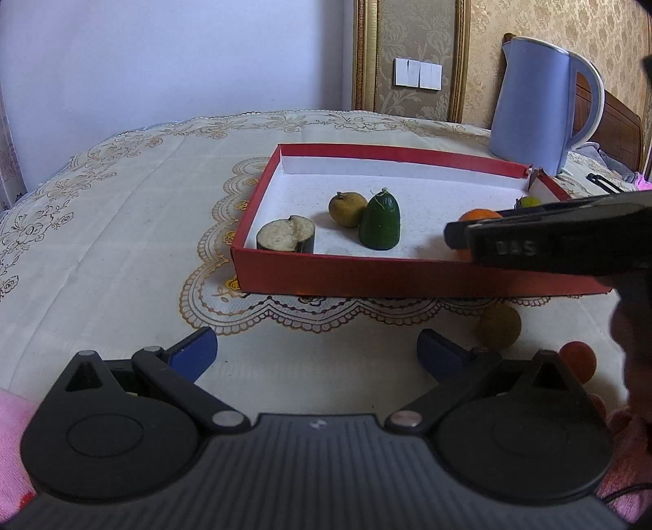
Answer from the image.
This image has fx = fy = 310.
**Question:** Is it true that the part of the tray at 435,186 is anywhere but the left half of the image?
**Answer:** Yes.

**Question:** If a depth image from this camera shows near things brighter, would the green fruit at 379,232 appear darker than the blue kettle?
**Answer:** No.

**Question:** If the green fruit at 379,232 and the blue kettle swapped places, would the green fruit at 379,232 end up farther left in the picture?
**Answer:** No.

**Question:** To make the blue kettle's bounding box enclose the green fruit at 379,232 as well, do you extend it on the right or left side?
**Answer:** Left.

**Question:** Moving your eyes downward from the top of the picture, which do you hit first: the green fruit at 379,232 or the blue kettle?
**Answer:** The blue kettle.

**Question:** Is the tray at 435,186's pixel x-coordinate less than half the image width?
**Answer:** No.

